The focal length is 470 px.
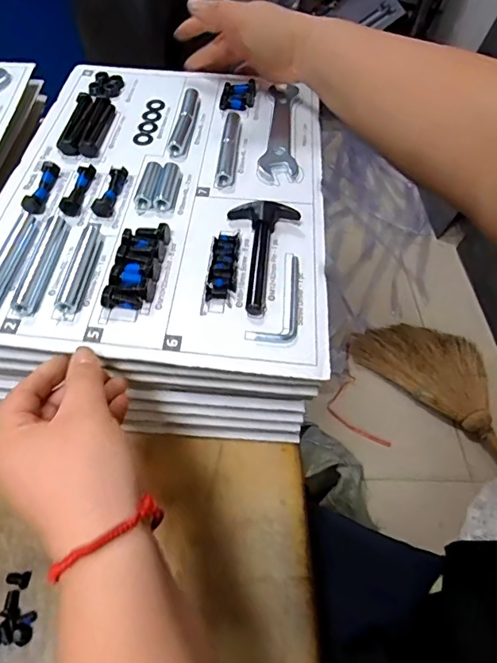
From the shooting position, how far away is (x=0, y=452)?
240 mm

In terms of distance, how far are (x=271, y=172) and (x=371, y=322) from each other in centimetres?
108.4

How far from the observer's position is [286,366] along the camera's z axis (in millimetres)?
316

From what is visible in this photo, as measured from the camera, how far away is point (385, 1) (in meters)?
1.736

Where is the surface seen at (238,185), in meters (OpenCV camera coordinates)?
(-0.009, -0.130, 0.409)

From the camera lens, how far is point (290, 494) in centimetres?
45.1

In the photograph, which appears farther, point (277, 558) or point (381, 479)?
point (381, 479)

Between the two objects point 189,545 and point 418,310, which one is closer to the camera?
point 189,545

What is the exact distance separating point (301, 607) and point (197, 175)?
0.372m

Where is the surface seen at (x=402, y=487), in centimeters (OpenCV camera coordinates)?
(35.9, 36.1, 119.3)

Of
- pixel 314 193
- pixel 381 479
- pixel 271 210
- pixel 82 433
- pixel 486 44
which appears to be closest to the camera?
pixel 82 433

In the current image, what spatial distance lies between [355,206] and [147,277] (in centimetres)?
155.5

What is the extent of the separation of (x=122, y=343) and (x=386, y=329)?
116.7 centimetres

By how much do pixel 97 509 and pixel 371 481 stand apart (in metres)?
1.071

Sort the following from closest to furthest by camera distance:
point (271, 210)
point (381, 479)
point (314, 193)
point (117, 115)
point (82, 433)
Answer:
point (82, 433)
point (271, 210)
point (314, 193)
point (117, 115)
point (381, 479)

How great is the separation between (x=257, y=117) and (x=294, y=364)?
28.9 cm

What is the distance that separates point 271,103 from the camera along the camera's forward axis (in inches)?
18.84

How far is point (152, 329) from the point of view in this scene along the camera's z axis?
326 mm

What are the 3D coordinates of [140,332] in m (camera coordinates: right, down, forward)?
(-0.075, 0.000, 0.324)

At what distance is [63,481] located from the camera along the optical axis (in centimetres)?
22.5

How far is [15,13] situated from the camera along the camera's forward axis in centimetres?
121.1

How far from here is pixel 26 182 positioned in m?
0.397
